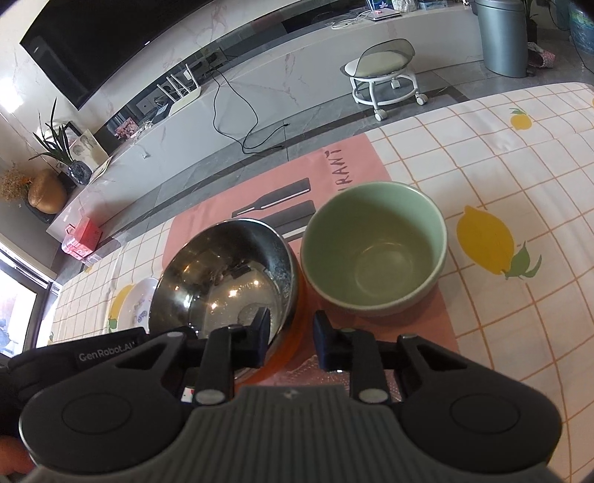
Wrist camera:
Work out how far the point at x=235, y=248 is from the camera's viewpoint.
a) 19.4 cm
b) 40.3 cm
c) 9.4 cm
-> a) 19.4 cm
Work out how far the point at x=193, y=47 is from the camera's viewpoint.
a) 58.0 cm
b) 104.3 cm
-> b) 104.3 cm
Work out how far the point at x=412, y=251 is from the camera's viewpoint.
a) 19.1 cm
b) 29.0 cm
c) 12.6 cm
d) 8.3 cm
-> a) 19.1 cm
